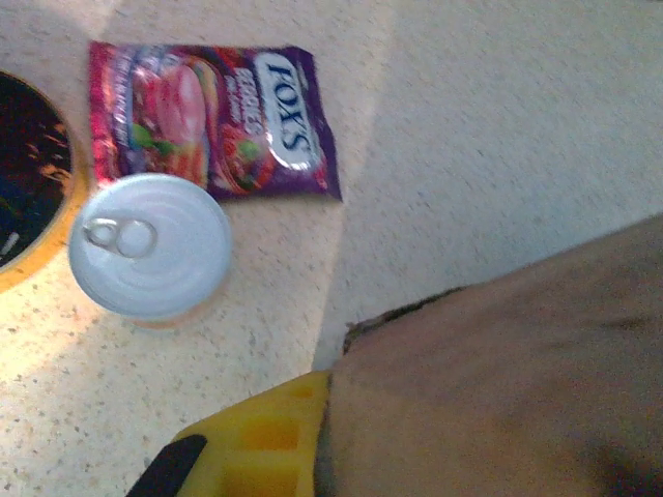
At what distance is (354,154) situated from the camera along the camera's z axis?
318 mm

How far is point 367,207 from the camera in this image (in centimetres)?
30.5

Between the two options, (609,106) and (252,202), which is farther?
(609,106)

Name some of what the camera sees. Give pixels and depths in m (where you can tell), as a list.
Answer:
- cardboard panel (496, 383)
- purple candy packet (218, 119): 0.265 m
- sealed tin can (150, 246): 0.198 m

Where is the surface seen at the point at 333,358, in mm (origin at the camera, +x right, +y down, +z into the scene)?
(1, 72, 262)

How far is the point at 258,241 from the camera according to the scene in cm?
27.5

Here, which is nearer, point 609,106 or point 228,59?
point 228,59

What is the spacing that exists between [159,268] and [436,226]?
0.206m

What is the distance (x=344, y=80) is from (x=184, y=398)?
0.889 feet

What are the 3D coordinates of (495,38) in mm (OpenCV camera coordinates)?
(168, -214, 408)

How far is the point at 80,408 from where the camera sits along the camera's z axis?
0.718ft

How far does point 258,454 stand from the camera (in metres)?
0.060

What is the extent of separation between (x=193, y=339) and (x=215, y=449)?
0.198 metres

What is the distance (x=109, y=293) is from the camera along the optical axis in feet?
0.609

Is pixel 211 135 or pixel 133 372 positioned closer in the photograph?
pixel 133 372

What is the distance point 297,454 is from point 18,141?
27.0cm

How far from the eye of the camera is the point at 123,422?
222 millimetres

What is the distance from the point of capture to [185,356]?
240mm
